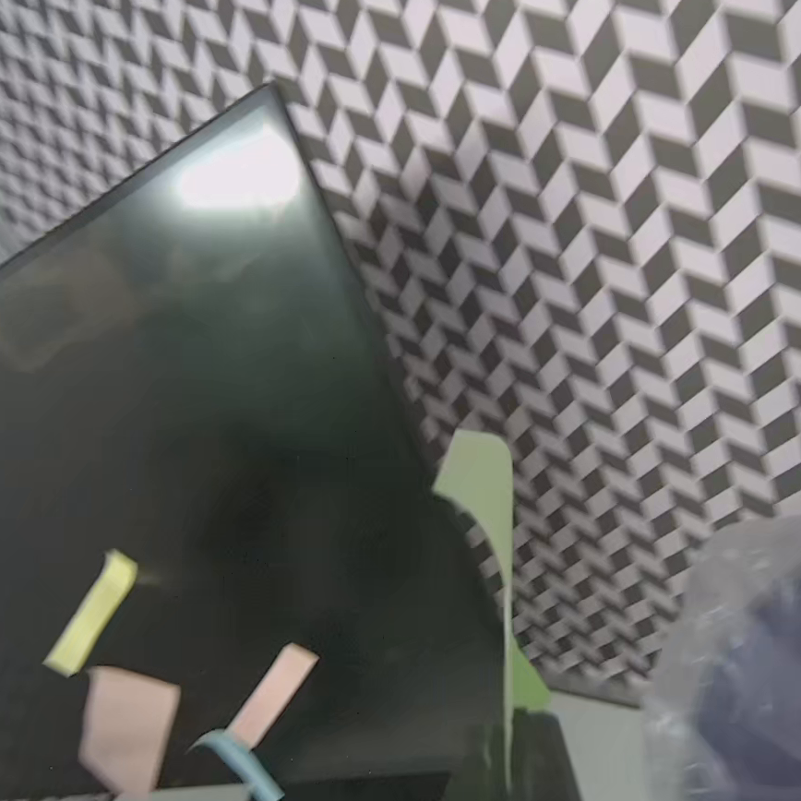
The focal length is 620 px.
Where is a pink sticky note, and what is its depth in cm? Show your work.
Position in the image: (132, 703)
Endpoints: (108, 787), (137, 674)
Size in the image = sqrt((137 - 108)**2 + (787 - 674)**2) = 117 px
Real size ~ 8.6 cm
Depth = focal length * real size / size in the image = 620 * 8.6 / 117 = 45.6 cm
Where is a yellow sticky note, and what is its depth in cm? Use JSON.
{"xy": [113, 584], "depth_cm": 40.7}
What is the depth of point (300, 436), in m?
0.322
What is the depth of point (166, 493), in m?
0.365
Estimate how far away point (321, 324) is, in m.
0.297
